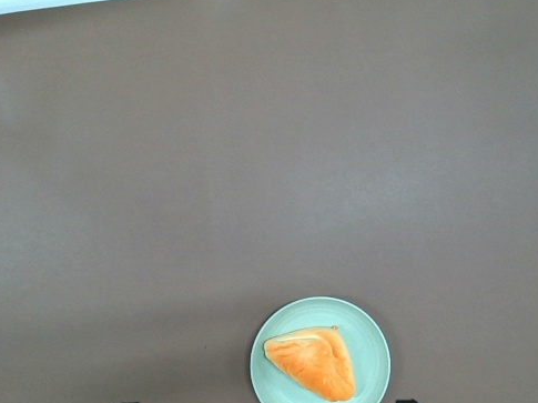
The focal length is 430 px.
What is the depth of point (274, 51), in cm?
62.6
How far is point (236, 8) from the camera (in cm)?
62.5
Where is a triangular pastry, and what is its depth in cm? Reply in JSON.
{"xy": [313, 362], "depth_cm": 59.4}
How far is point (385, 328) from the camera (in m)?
0.64
